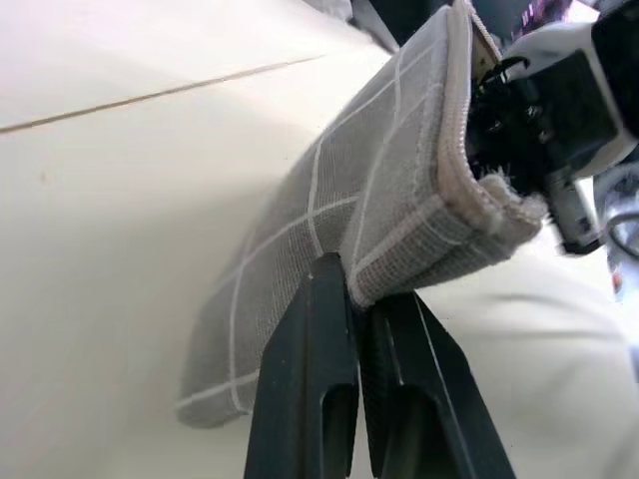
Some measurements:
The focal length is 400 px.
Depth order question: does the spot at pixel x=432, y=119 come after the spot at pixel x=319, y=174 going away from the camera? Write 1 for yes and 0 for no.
0
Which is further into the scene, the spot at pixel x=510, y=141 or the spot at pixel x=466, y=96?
spot at pixel x=510, y=141
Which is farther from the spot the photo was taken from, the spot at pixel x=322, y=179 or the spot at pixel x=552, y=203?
spot at pixel x=552, y=203
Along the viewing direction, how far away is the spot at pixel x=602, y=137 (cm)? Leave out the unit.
14.7
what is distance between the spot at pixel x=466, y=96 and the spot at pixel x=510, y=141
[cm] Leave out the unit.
9.0
